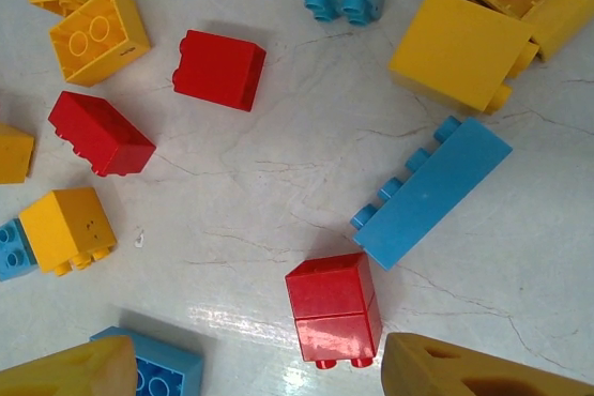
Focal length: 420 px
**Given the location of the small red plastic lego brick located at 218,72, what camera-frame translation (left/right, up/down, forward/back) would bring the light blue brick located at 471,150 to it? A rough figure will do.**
left by 10 centimetres, up by 4 centimetres, forward by 5 centimetres

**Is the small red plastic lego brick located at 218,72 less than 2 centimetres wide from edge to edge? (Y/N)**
N

